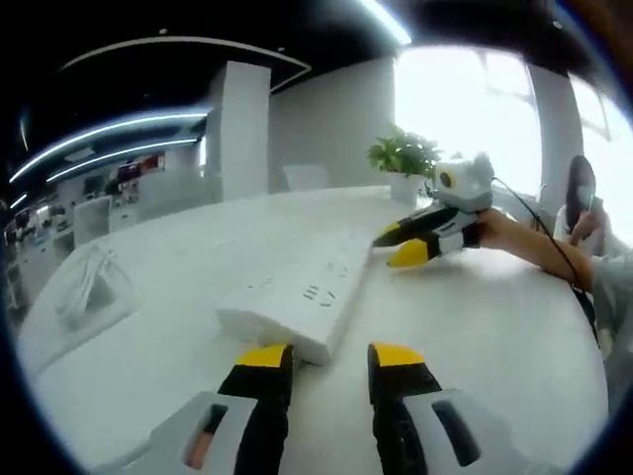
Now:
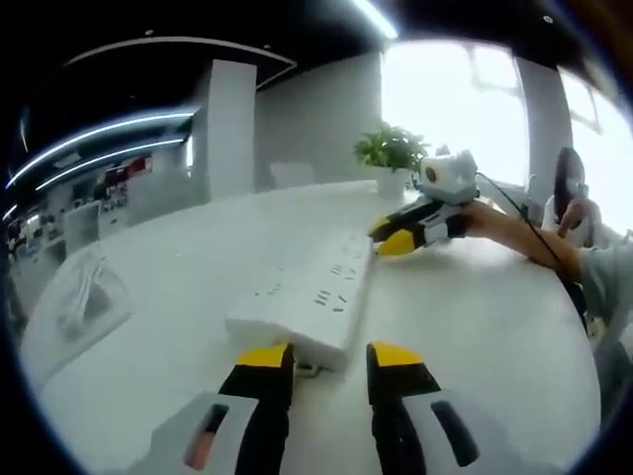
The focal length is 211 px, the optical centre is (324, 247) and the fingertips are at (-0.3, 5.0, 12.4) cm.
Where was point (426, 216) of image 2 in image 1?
[441, 224]
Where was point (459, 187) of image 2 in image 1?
[475, 193]
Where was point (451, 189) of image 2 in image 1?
[466, 195]
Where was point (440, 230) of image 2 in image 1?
[456, 239]
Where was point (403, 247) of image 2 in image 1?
[416, 257]
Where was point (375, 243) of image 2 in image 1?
[380, 247]
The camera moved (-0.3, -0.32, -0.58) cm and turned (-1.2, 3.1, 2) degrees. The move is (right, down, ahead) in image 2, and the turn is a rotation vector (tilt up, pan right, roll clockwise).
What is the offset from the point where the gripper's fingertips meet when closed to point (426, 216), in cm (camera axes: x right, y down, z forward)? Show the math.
Match in image 1: (441, 224)
Lens distortion: too large to triangulate
Estimated depth ≈ 27.2 cm
Right of the camera ≈ 14.5 cm
Down from the camera ≈ -4.4 cm
Offset = (right, down, depth) - fingertips = (14.5, -4.4, 27.2) - (-0.3, 5.0, 12.4) = (14.8, -9.4, 14.8) cm
Is that point where the fingertips would close? no
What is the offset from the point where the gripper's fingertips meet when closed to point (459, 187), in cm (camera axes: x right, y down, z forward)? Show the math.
Match in image 1: (475, 193)
Lens distortion: too large to triangulate
Estimated depth ≈ 21.7 cm
Right of the camera ≈ 16.9 cm
Down from the camera ≈ -7.5 cm
Offset = (right, down, depth) - fingertips = (16.9, -7.5, 21.7) - (-0.3, 5.0, 12.4) = (17.2, -12.5, 9.3) cm
Is that point where the fingertips would close? no
